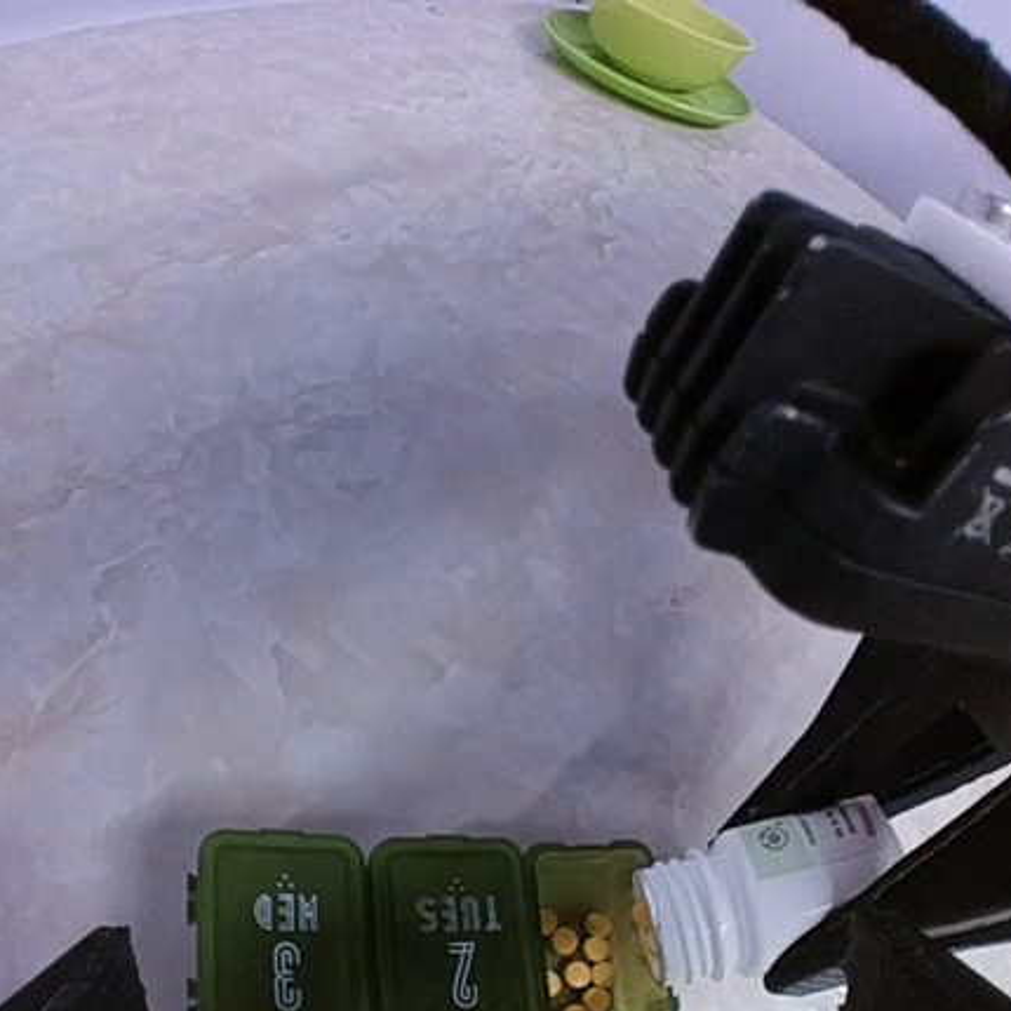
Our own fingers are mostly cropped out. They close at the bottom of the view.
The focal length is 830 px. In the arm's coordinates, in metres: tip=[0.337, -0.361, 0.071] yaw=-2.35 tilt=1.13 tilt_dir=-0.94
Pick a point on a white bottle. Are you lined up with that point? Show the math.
White bottle: at (730, 906)
Where the gripper would land, going straight down: (423, 1009)
Offset right in the image ≈ 0.047 m
Offset up in the image ≈ 0.015 m
Image right, in the arm's axes = (cos(yaw), sin(yaw)) = (cos(-2.35), sin(-2.35)) = (-0.703, -0.711)
Image up, in the arm's axes = (-sin(yaw), cos(yaw)) = (0.711, -0.703)
Move = offset right × image right + offset up × image up = 0.047 × (-0.703, -0.711) + 0.015 × (0.711, -0.703) = (-0.022, -0.044) m
Target = tip + move = (0.337, -0.361) + (-0.022, -0.044) = (0.315, -0.405) m
Length of the move = √((-0.022)² + (-0.044)²) = 0.049 m
Lined up (within 0.02 m)? 0.049 ≥ 0.02, so no
